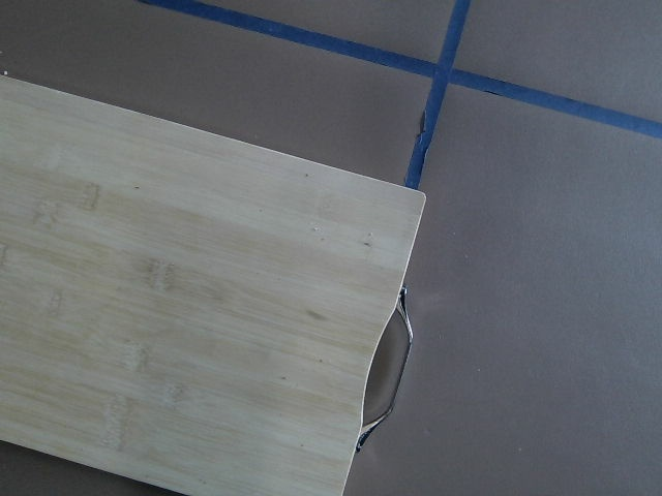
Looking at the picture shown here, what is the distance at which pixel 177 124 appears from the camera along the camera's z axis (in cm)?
32.5

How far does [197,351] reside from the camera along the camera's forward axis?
31.6cm

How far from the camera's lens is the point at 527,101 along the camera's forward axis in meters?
0.333

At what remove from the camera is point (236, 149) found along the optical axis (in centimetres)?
32.4

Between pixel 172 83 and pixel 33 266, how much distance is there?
15.5cm

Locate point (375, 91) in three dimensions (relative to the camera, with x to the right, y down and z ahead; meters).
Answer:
(0.030, -0.108, 0.334)

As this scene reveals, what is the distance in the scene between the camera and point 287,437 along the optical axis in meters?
0.316

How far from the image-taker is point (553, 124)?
333 millimetres

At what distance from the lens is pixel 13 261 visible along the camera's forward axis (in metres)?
0.317

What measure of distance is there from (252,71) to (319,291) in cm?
16.0

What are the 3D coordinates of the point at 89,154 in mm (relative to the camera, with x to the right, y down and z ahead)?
(-162, -61, 319)

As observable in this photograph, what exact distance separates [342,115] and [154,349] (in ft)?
0.669

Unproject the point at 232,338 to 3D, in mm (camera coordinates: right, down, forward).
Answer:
(-66, 61, 317)

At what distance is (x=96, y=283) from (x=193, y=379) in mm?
91

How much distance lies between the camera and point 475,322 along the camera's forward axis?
0.333 m

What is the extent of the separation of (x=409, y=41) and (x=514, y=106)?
3.40 inches

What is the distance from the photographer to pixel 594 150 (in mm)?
332

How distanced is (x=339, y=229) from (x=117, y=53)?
0.200 meters
